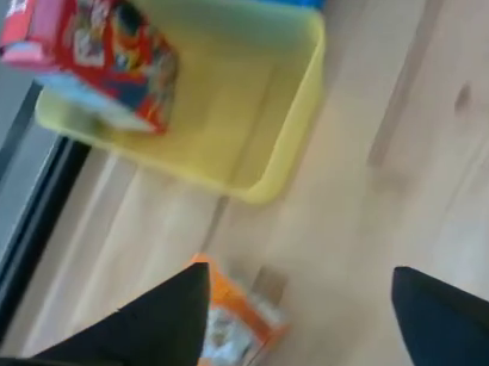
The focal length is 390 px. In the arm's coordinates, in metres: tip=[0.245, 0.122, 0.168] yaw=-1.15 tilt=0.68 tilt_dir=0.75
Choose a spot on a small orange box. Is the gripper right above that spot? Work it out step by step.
Small orange box: at (228, 341)
Where the gripper would land: (342, 307)
Offset right in the picture ≈ -0.068 m
Offset up in the picture ≈ -0.021 m
Picture right, in the arm's axes = (cos(yaw), sin(yaw)) = (cos(-1.15), sin(-1.15)) = (0.408, -0.913)
Picture up, in the arm's axes = (-sin(yaw), cos(yaw)) = (0.913, 0.408)
Move = offset right × picture right + offset up × picture up = -0.068 × (0.408, -0.913) + (-0.021) × (0.913, 0.408) = (-0.047, 0.054) m
Goal = tip + move = (0.245, 0.122) + (-0.047, 0.054) = (0.198, 0.176) m
Length of the move = √((-0.047)² + 0.054²) = 0.072 m
Lined up (within 0.02 m)? 0.072 ≥ 0.02, so no
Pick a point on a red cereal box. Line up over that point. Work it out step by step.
Red cereal box: at (92, 49)
Where the gripper would land: (342, 307)
Offset right in the picture ≈ -0.137 m
Offset up in the picture ≈ 0.151 m
Picture right, in the arm's axes = (cos(yaw), sin(yaw)) = (cos(-1.15), sin(-1.15)) = (0.408, -0.913)
Picture up, in the arm's axes = (-sin(yaw), cos(yaw)) = (0.913, 0.408)
Move = offset right × picture right + offset up × picture up = -0.137 × (0.408, -0.913) + 0.151 × (0.913, 0.408) = (0.082, 0.187) m
Goal = tip + move = (0.245, 0.122) + (0.082, 0.187) = (0.327, 0.309) m
Length of the move = √(0.082² + 0.187²) = 0.204 m
Already lined up (within 0.02 m)? 0.204 ≥ 0.02, so no
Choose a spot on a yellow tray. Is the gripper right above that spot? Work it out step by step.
Yellow tray: at (253, 109)
Where the gripper would land: (342, 307)
Offset right in the picture ≈ -0.061 m
Offset up in the picture ≈ 0.154 m
Picture right, in the arm's axes = (cos(yaw), sin(yaw)) = (cos(-1.15), sin(-1.15)) = (0.408, -0.913)
Picture up, in the arm's axes = (-sin(yaw), cos(yaw)) = (0.913, 0.408)
Move = offset right × picture right + offset up × picture up = -0.061 × (0.408, -0.913) + 0.154 × (0.913, 0.408) = (0.116, 0.119) m
Goal = tip + move = (0.245, 0.122) + (0.116, 0.119) = (0.361, 0.241) m
Length of the move = √(0.116² + 0.119²) = 0.166 m
Lined up (within 0.02 m)? 0.166 ≥ 0.02, so no
